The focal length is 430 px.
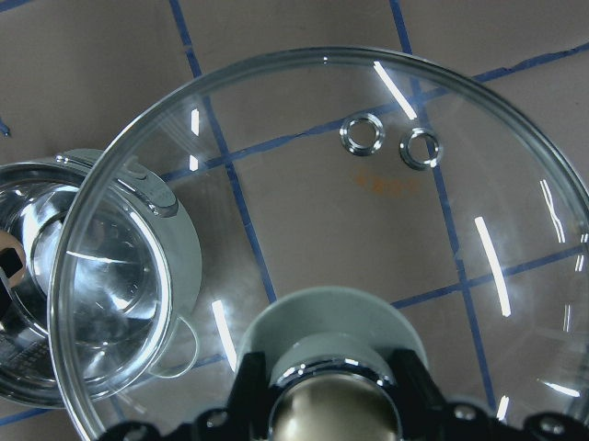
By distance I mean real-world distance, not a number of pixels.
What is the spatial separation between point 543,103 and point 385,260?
261mm

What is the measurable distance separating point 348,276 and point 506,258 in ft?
0.639

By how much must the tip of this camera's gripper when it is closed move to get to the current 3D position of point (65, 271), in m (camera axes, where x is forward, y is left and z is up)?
(0.040, 0.121, 0.035)

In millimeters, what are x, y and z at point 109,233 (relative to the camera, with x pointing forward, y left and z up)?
(410, 184, -15)

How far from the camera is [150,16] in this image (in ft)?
1.565

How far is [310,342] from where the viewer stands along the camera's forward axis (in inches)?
5.85

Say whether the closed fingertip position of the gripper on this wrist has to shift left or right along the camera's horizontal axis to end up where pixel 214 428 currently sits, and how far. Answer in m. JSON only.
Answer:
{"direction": "left", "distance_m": 0.032}

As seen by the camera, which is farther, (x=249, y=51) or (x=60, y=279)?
(x=249, y=51)

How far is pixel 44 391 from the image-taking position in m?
0.418

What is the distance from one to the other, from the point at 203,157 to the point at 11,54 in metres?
0.246

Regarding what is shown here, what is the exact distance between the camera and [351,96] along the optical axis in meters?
0.482

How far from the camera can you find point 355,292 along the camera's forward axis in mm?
164

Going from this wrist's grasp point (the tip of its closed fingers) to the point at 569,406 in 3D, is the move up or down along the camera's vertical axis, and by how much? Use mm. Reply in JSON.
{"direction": "down", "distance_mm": 35}

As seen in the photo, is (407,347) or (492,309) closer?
(407,347)

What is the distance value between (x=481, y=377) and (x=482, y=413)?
1.655ft

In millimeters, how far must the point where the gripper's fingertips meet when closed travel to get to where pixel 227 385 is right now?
326

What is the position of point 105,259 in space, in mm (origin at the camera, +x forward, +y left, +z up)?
(418, 191, -41)

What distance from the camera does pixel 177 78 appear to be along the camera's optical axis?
1.601 ft

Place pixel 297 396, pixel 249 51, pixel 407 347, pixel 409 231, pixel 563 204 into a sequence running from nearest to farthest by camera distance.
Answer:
pixel 297 396 < pixel 407 347 < pixel 563 204 < pixel 249 51 < pixel 409 231

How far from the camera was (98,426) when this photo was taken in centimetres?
19.9

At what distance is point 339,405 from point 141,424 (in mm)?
55

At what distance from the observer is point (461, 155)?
1.635 ft

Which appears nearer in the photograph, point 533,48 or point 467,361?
point 533,48

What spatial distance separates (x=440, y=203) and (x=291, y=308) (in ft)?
1.292

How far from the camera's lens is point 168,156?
50.2 cm

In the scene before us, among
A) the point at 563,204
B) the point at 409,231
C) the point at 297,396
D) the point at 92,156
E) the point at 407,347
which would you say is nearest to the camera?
the point at 297,396

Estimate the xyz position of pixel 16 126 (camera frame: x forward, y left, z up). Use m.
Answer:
(0.496, 0.333, 0.107)
